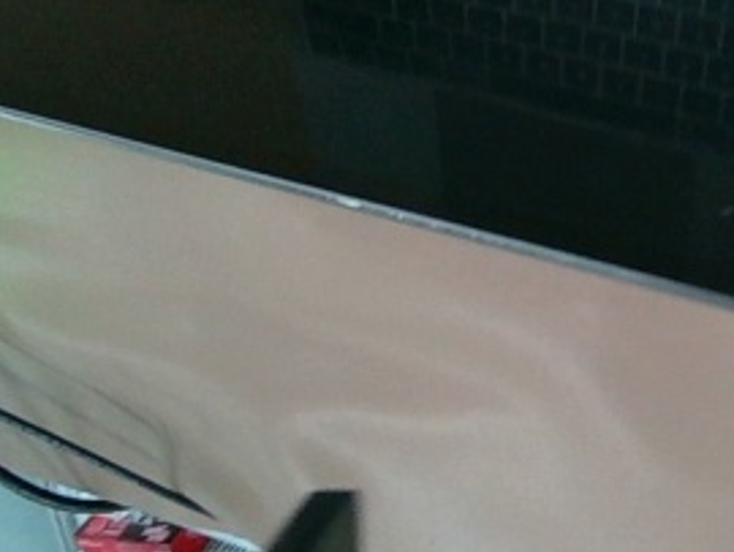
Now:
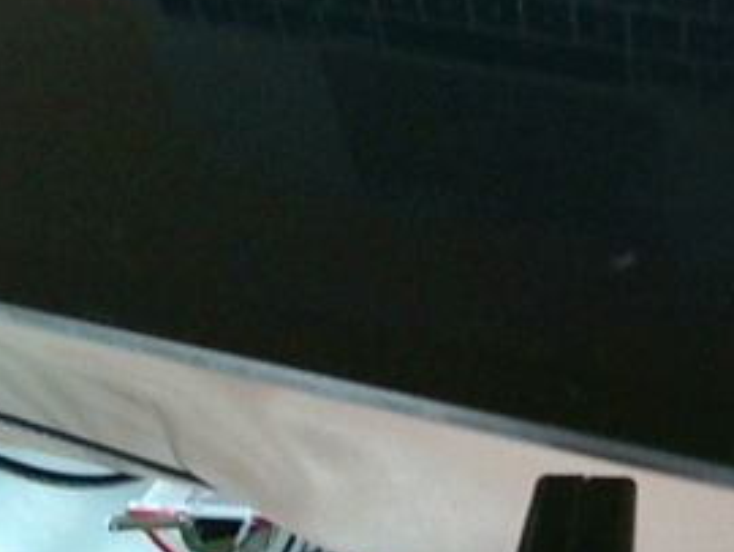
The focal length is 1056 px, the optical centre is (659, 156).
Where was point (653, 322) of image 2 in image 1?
out of view
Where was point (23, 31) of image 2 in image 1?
[295, 30]
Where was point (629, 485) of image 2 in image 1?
on the gripper
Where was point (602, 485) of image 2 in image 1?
on the gripper
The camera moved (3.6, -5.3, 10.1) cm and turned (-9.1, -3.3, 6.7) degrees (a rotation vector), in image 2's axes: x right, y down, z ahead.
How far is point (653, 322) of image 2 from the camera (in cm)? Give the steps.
In image 1: out of view, so can't triangulate
Estimated depth ≈ 16.8 cm
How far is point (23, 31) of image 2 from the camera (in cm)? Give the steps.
In image 1: (295, 30)
Lens distortion: too large to triangulate
Estimated depth ≈ 22.9 cm
